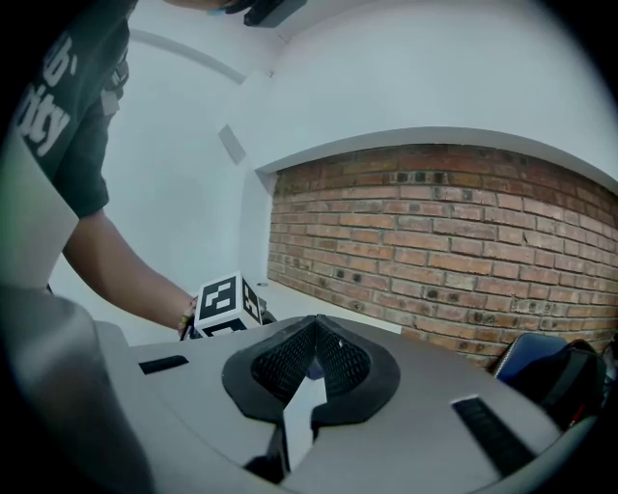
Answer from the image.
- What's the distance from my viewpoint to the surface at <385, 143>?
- About 43.8 cm.
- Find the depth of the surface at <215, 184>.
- About 75.0 cm.
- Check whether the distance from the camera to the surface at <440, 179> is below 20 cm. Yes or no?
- No.
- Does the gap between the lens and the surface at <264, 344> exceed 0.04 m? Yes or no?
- Yes.
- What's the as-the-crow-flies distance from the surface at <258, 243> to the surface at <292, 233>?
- About 24.5 cm.
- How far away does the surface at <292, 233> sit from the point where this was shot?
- About 80.1 cm.
